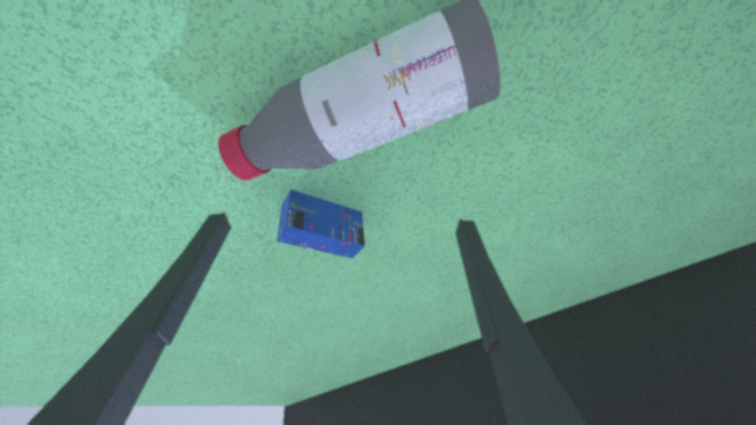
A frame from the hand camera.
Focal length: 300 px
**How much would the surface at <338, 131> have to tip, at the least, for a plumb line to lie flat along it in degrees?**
Around 79 degrees

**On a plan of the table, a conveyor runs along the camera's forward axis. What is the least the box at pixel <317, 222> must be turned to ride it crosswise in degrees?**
Around 32 degrees

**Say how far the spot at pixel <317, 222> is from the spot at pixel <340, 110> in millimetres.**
Around 110 mm

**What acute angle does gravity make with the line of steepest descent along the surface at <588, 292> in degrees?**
Around 89 degrees

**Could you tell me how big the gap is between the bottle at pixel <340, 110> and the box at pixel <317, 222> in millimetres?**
Around 41 mm

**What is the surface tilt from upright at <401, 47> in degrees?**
Around 21 degrees

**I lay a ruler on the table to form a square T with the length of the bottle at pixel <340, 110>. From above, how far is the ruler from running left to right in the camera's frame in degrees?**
Around 73 degrees

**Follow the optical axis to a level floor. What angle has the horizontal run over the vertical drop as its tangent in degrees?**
Around 51 degrees

